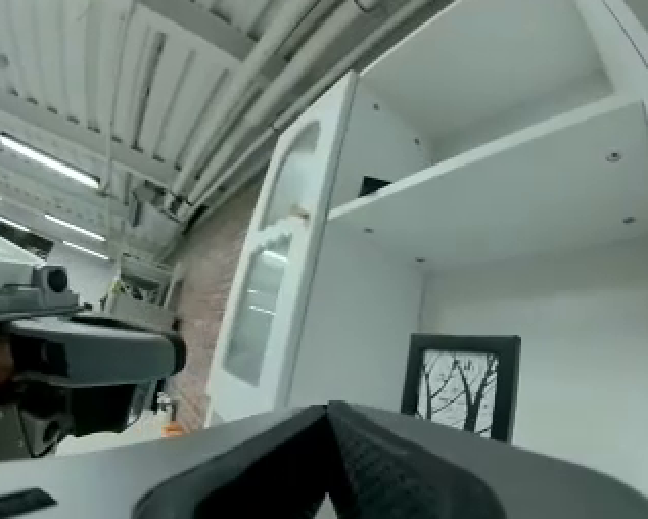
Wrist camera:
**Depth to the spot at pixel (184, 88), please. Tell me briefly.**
About 2.03 m from the camera.

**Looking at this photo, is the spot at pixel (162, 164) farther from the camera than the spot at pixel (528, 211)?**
Yes.

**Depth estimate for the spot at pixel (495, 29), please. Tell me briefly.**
I'd say 0.39 m.

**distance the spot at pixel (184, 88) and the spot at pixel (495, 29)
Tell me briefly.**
About 2.30 m apart.

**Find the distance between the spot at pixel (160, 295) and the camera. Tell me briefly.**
That's 3.56 m.

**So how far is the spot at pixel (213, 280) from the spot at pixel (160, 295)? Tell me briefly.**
Approximately 1.94 m.

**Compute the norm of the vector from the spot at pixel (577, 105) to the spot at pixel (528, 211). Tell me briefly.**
About 0.31 m, straight-line.

